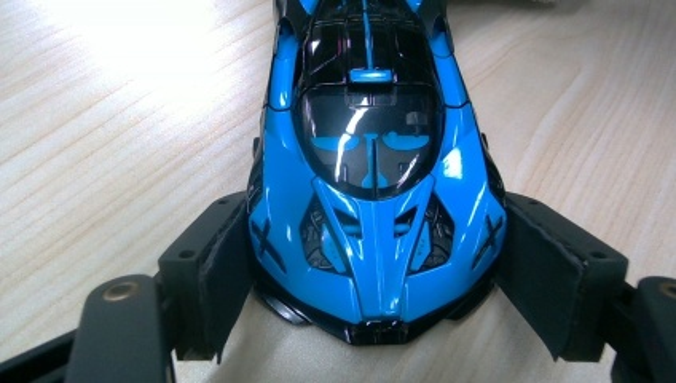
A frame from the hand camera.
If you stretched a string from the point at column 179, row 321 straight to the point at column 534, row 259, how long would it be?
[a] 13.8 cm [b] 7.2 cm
[b]

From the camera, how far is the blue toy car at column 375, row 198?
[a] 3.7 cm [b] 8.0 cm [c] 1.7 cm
[b]

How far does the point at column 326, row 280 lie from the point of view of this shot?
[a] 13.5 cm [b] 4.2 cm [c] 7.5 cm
[c]

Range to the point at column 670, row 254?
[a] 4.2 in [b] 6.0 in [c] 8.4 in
[a]

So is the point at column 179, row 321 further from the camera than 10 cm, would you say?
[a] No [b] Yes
[a]

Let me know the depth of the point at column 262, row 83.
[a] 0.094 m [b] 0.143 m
[b]

